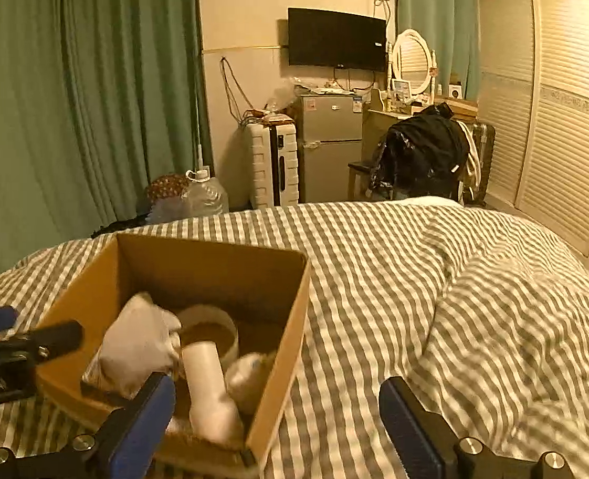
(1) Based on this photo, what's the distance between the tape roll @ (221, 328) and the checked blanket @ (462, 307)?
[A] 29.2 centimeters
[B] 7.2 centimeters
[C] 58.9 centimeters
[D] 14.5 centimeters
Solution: A
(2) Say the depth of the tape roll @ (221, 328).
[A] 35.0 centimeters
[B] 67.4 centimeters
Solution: A
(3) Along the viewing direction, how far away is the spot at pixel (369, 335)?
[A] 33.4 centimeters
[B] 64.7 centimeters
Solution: A
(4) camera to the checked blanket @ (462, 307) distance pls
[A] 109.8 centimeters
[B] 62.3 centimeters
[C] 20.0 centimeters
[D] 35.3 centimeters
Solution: D
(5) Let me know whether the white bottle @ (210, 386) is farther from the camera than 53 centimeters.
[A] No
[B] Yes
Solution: A
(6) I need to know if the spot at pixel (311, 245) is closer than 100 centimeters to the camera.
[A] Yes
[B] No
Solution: A
